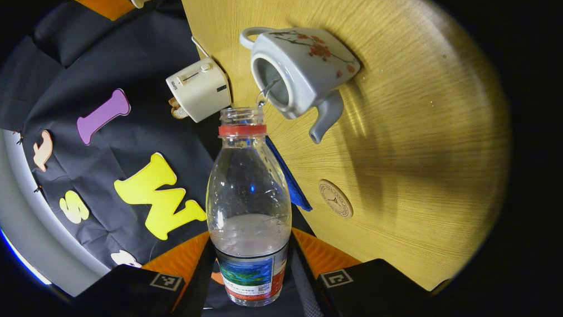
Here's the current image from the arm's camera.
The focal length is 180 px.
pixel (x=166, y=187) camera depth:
55.6 cm.
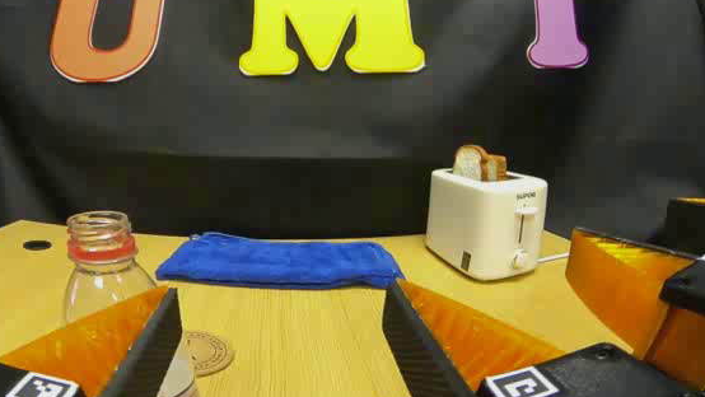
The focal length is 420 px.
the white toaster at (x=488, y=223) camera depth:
52.1 cm.
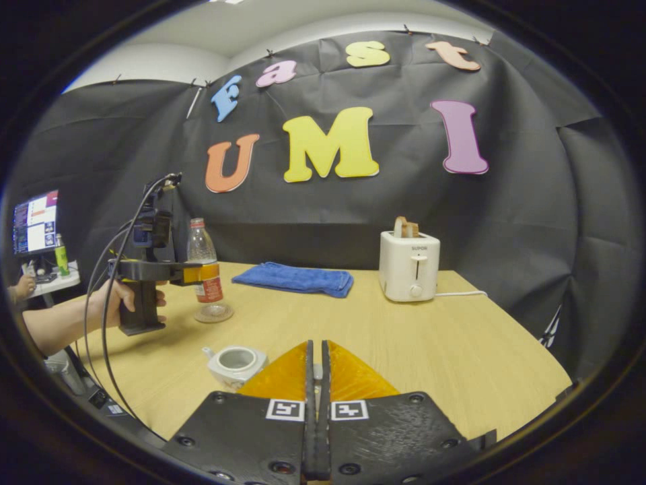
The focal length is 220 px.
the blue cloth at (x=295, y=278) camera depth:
60.4 cm.
